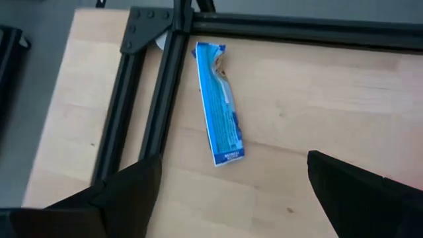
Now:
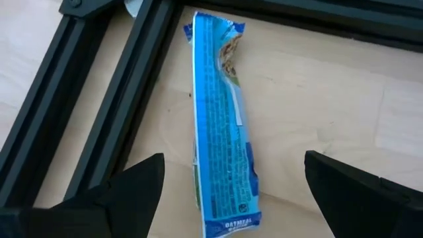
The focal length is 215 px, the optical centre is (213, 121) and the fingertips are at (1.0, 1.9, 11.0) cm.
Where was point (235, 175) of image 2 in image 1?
[228, 130]
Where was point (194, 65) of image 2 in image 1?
[199, 73]
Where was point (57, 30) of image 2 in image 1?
[120, 63]
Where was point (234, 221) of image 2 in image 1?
[229, 153]
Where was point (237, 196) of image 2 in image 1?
[230, 141]
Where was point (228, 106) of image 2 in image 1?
[220, 93]
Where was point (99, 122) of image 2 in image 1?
[151, 111]
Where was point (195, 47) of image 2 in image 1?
[198, 64]
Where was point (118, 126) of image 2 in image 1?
[162, 112]
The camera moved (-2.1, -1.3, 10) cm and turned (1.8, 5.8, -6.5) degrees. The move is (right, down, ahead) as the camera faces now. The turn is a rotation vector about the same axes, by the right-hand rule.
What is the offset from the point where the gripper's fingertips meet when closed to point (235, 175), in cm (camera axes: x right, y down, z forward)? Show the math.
In image 1: (228, 130)
Lens distortion: small
Corrected for the turn = (228, 130) rotated by (-1.8, -5.8, 6.5) degrees = (205, 137)
Parallax in y = 137 - 175 = -38 px
Pixels from centre = 137 - 121 = 16 px
Depth = (focal length * move down - pixels from centre * move ahead) / parallax = (215 * (-1.3) - 16 * 10) / (-38) = (-279.5 - 160) / (-38) = -439.5 / (-38) = 11.6 cm
Right of the camera = (x - centre x) * depth / focal length = (235 - 213) * 11.6 / 215 = 1.2 cm
Down from the camera = (y - centre y) * depth / focal length = (175 - 121) * 11.6 / 215 = 2.9 cm
From the fingertips = (right, down, depth) - fingertips = (1.2, 2.9, 11.6) - (1.0, 1.9, 11.0) = (0.2, 1.0, 0.6) cm
Between the fingers? maybe
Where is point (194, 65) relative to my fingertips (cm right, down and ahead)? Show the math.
In image 1: (199, 73)
Lens distortion: small
Corrected for the turn = (199, 73) rotated by (-1.8, -5.8, 6.5) degrees = (182, 77)
Parallax in x = 182 - 194 = -12 px
Pixels from centre = 182 - 213 = -31 px
Depth = (focal length * move right - pixels from centre * move ahead) / parallax = (215 * (-2.1) - (-31) * 10) / (-12) = (-451.5 - (-310)) / (-12) = -141.5 / (-12) = 11.8 cm
Right of the camera = (x - centre x) * depth / focal length = (194 - 213) * 11.8 / 215 = -1.0 cm
Down from the camera = (y - centre y) * depth / focal length = (65 - 121) * 11.8 / 215 = -3.1 cm
From the fingertips = (right, down, depth) - fingertips = (-1.0, -3.1, 11.8) - (1.0, 1.9, 11.0) = (-2.0, -5.0, 0.8) cm
Between the fingers? no
